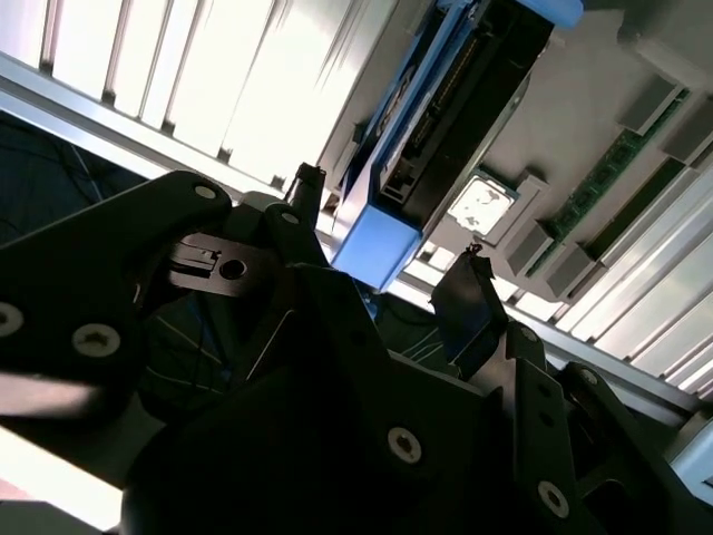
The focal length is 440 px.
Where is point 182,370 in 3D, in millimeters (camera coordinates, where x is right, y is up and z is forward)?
(-587, -360, 1494)

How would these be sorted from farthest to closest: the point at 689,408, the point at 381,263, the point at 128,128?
the point at 689,408 → the point at 128,128 → the point at 381,263

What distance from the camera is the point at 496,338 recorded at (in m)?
0.122

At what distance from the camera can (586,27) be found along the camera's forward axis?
0.794 feet

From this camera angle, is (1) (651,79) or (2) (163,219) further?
(1) (651,79)

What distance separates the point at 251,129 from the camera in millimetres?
287

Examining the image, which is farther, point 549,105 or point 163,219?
point 549,105

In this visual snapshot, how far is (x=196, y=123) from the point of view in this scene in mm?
286

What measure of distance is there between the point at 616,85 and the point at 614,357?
8.80 inches

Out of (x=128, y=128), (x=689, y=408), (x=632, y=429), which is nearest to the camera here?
(x=632, y=429)

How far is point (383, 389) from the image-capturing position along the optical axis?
72mm

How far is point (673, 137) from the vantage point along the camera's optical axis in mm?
266

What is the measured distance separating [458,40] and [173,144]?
0.223 metres

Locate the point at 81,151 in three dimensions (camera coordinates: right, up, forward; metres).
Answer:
(-0.717, 0.299, 1.148)

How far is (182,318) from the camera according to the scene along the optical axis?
1375 millimetres

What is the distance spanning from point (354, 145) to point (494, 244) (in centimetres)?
11.6

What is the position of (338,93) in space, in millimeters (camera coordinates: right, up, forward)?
(-10, 106, 272)

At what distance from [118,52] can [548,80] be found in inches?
10.20

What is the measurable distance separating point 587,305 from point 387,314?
3.367ft

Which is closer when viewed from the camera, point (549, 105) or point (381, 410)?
point (381, 410)

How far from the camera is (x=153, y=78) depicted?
274 mm

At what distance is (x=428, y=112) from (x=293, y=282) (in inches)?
2.85

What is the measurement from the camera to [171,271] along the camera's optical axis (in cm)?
9.5
